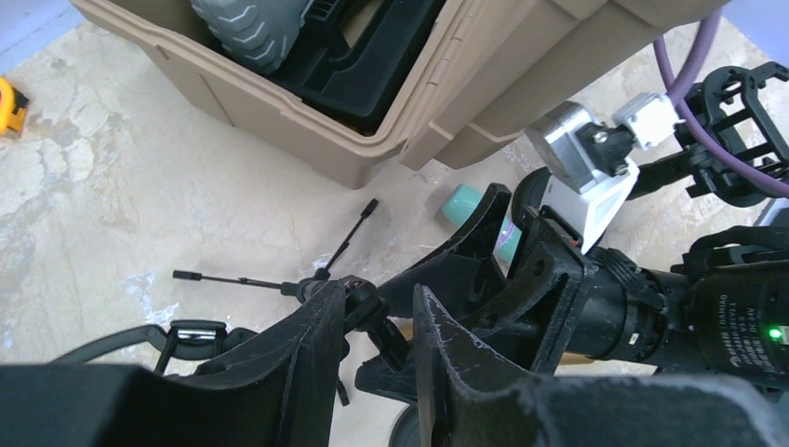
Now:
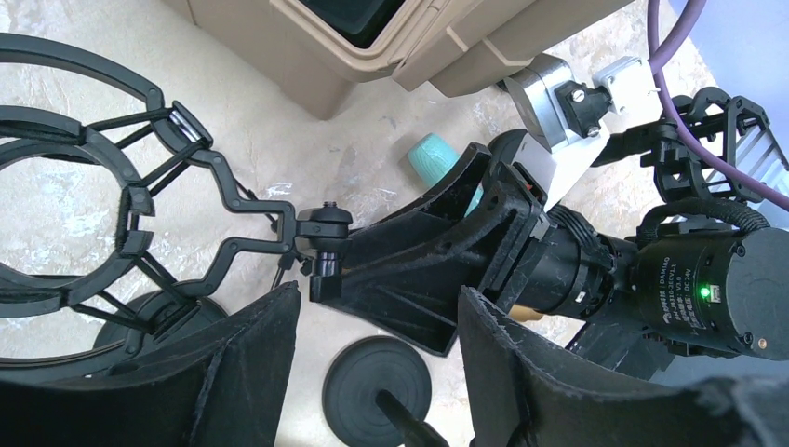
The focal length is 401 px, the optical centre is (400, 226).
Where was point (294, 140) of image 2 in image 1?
[332, 212]
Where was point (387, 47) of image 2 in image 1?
[391, 130]
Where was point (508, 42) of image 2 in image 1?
[491, 124]
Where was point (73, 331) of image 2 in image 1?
hidden
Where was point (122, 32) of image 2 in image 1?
[176, 145]
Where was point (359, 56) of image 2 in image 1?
[366, 144]
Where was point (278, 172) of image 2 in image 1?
[320, 245]
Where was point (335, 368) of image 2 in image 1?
[397, 431]
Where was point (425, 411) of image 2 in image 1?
out of view
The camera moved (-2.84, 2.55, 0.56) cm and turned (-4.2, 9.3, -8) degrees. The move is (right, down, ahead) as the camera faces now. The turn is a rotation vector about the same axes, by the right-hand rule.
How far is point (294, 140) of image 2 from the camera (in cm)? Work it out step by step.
In image 1: (332, 212)
Lens distortion: small
Corrected for the turn = (332, 212) rotated by (4.2, -9.3, 8) degrees = (267, 167)
Shift in x = 267 - 294 = -27 px
Pixels from centre = 267 - 400 = -133 px
Depth = (focal length · move right - pixels from centre · move ahead) / shift = (401 · (-2.84) - (-133) · 0.56) / (-27) = (-1138.84 - (-74.48)) / (-27) = -1064.36 / (-27) = 39.4 cm
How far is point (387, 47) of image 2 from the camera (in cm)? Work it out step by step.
In image 1: (391, 130)
Lens distortion: small
Corrected for the turn = (391, 130) rotated by (4.2, -9.3, 8) degrees = (341, 92)
Shift in x = 341 - 387 = -46 px
Pixels from centre = 341 - 400 = -59 px
Depth = (focal length · move right - pixels from centre · move ahead) / shift = (401 · (-2.84) - (-59) · 0.56) / (-46) = (-1138.84 - (-33.04)) / (-46) = -1105.8 / (-46) = 24.0 cm
